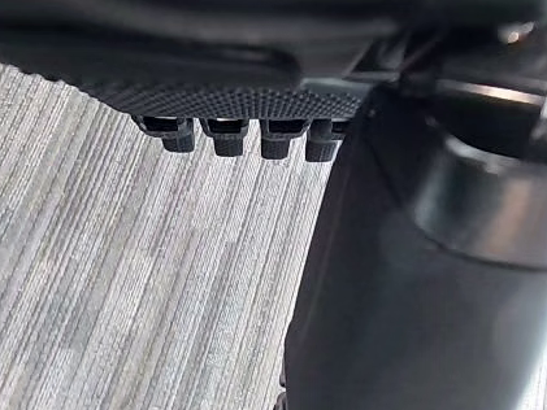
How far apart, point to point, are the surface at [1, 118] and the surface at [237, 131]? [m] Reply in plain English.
Straight-line distance, the surface at [1, 118] to the surface at [237, 131]: 0.530 metres.
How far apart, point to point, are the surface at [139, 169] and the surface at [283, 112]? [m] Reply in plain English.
Straight-line distance, the surface at [139, 169] to the surface at [283, 112]: 0.537 metres.
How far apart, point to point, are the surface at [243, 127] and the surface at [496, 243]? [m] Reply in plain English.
Straight-line distance, the surface at [243, 127] to the surface at [496, 243]: 0.104 metres.
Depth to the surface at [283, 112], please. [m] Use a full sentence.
Looking through the camera, the surface at [283, 112] is about 0.083 metres away.
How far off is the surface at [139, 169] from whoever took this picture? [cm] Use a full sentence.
In camera coordinates, the surface at [139, 169] has a depth of 57.8 centimetres.
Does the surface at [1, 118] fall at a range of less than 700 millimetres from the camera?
yes
